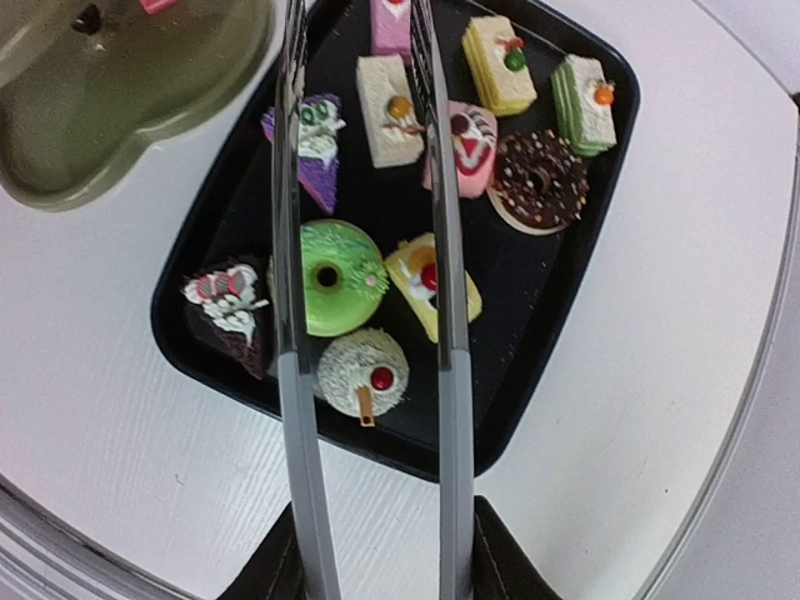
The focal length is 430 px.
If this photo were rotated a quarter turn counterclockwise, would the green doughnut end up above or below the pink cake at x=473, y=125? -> below
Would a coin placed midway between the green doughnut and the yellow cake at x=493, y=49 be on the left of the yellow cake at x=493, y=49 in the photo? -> yes
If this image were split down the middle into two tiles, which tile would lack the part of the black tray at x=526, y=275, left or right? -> left
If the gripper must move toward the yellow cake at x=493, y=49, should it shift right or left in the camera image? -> right
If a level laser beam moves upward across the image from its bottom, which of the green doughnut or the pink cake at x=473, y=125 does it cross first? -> the green doughnut
